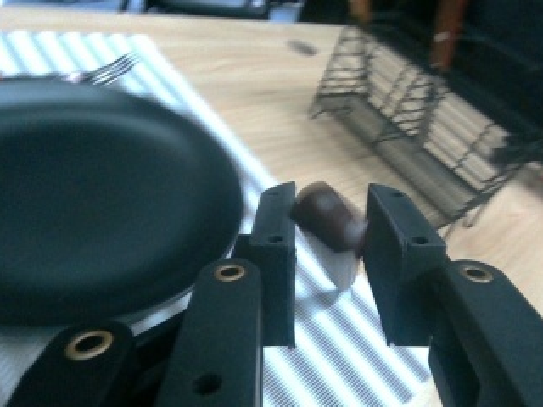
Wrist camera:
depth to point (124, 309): 7.6 in.
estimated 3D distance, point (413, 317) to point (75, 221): 9.1 in.
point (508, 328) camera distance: 2.1 in.
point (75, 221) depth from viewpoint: 9.7 in.
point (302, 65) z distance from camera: 21.0 in.
